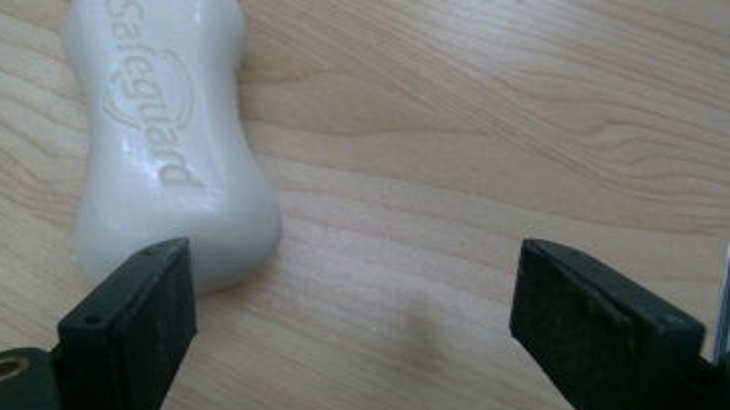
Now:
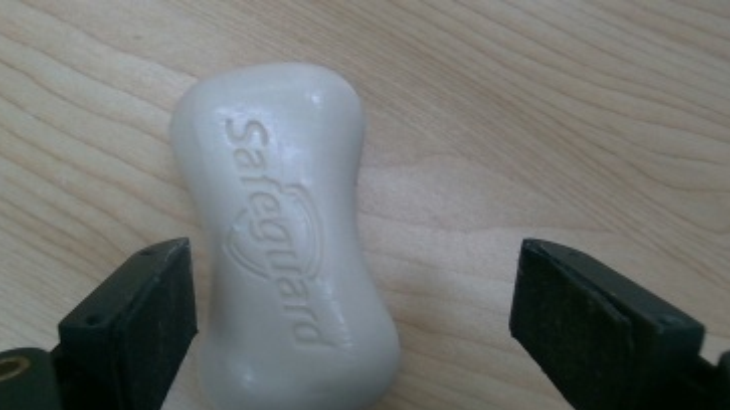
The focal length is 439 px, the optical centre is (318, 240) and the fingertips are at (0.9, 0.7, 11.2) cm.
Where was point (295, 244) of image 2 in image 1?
[166, 99]
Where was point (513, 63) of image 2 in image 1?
out of view
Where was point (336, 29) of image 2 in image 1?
out of view
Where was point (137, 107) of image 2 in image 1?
[42, 35]
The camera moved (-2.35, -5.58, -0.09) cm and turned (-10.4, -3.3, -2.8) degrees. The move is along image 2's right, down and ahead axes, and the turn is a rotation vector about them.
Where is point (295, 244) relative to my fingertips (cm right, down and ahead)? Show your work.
Same point in image 1: (166, 99)
Lens distortion: small
With the camera's turn undone = (166, 99) rotated by (10.4, 3.3, 2.8) degrees = (192, 1)
Disparity in y = 1 - 244 = -243 px
Pixels from centre = 1 - 240 = -239 px
Depth = (focal length * move down - pixels from centre * move ahead) / disparity = (439 * (-5.58) - (-239) * (-0.09)) / (-243) = (-2449.62 - 21.51) / (-243) = -2471.13 / (-243) = 10.2 cm
Right of the camera = (x - centre x) * depth / focal length = (295 - 318) * 10.2 / 439 = -0.5 cm
Down from the camera = (y - centre y) * depth / focal length = (244 - 240) * 10.2 / 439 = 0.1 cm
Offset = (right, down, depth) - fingertips = (-0.5, 0.1, 10.2) - (0.9, 0.7, 11.2) = (-1.4, -0.6, -1.0) cm
Would closing now pinch that exact spot? yes
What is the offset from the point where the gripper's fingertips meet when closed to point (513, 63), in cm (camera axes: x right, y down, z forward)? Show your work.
Same point in image 1: out of view, so can't triangulate
Estimated depth: about 13.7 cm
Right of the camera = (x - centre x) * depth / focal length = (513 - 318) * 13.7 / 439 = 6.1 cm
Down from the camera = (y - centre y) * depth / focal length = (63 - 240) * 13.7 / 439 = -5.5 cm
Offset = (right, down, depth) - fingertips = (6.1, -5.5, 13.7) - (0.9, 0.7, 11.2) = (5.2, -6.2, 2.5) cm
Would closing now pinch that exact spot? no
